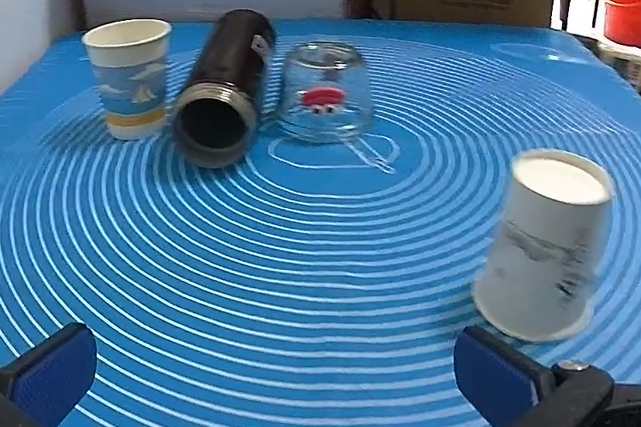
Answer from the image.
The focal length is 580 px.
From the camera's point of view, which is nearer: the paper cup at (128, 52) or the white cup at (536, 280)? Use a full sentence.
Comparing how far the paper cup at (128, 52) and the white cup at (536, 280) are from the camera, the nearer is the white cup.
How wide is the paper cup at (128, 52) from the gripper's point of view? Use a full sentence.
The real-world width of the paper cup at (128, 52) is close to 5.7 cm.
